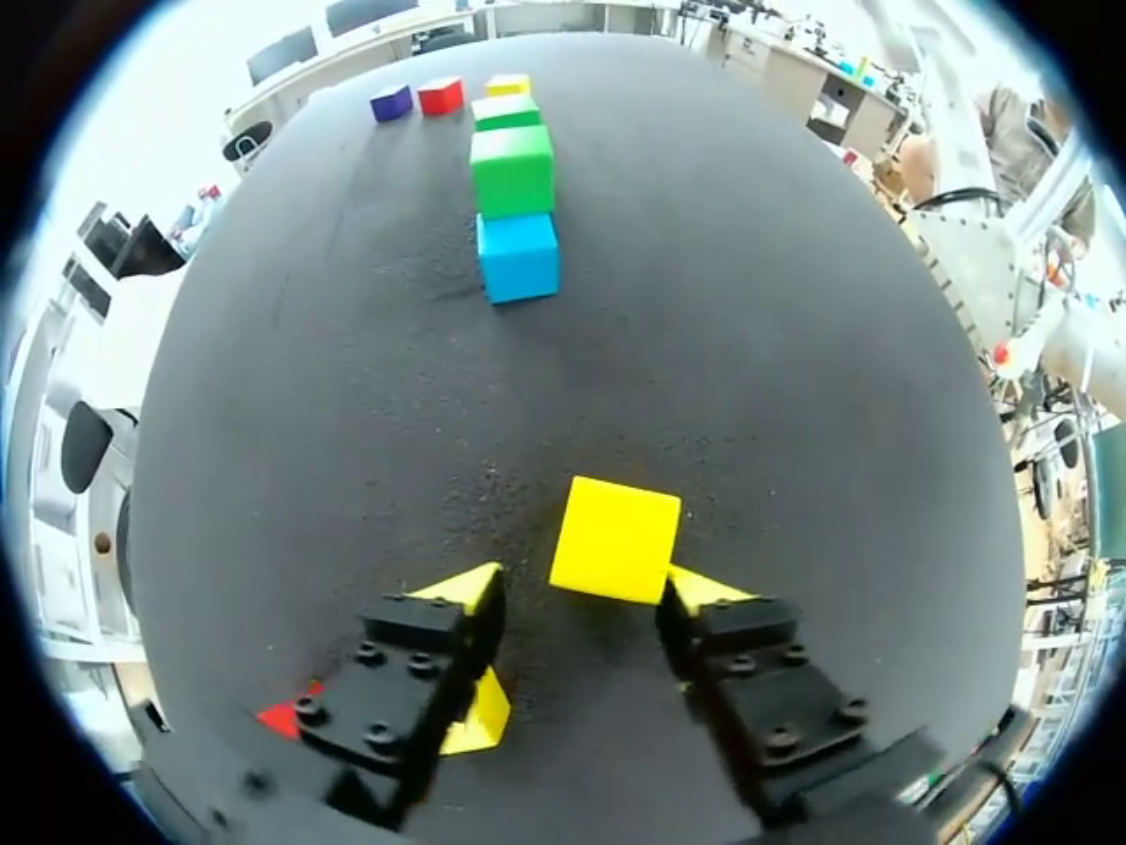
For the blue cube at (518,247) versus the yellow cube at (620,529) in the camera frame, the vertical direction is up.
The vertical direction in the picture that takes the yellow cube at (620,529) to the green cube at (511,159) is up.
